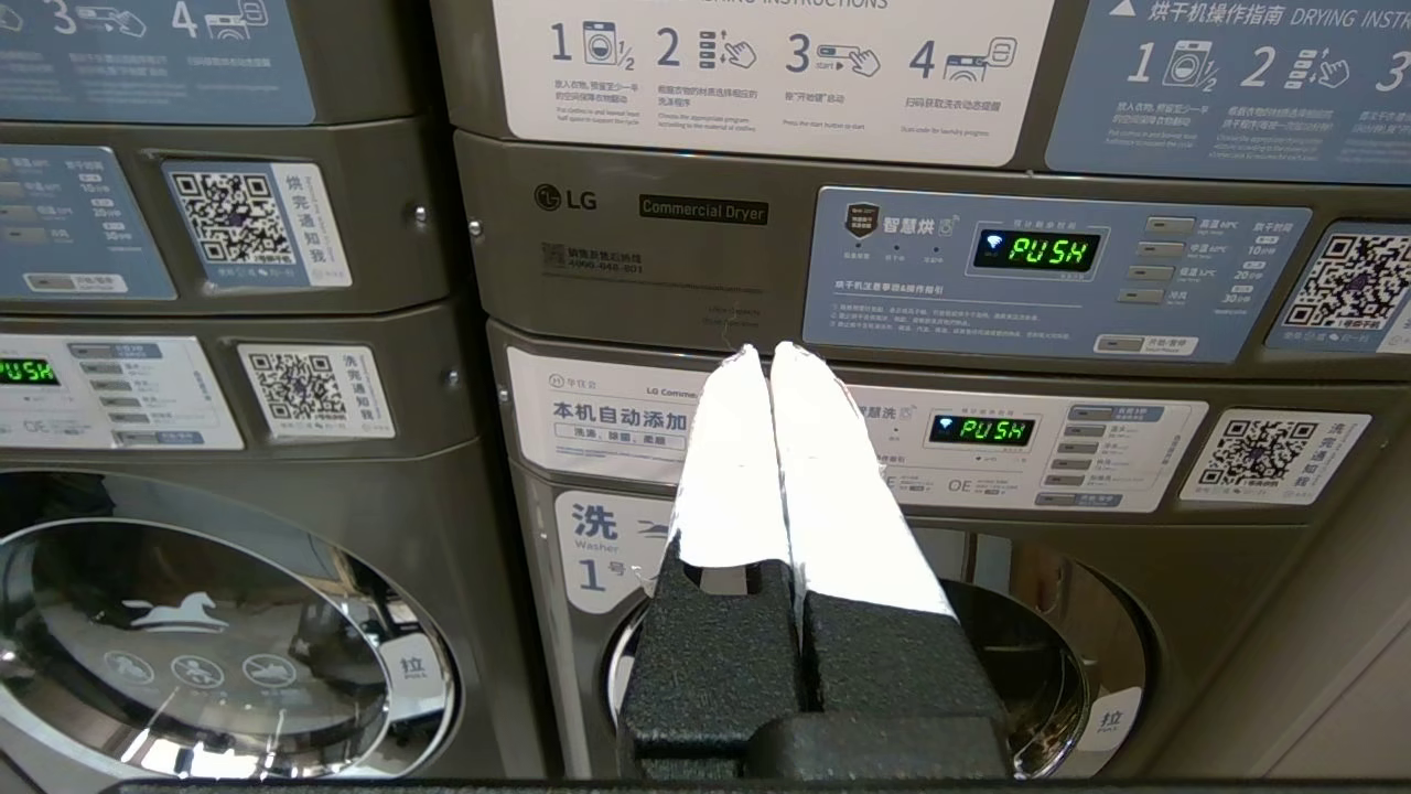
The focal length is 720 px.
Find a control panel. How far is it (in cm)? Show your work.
Location: (1054, 271)
Edges: (810, 266), (1273, 286)
Size in the image = sqrt((1273 - 810)**2 + (286 - 266)**2) = 463 px
True size ~ 28.1 cm
Depth = focal length * true size / size in the image = 720 * 28.1 / 463 = 43.7 cm
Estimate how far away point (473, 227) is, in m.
0.468
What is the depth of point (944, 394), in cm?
47.8
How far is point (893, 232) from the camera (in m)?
0.416
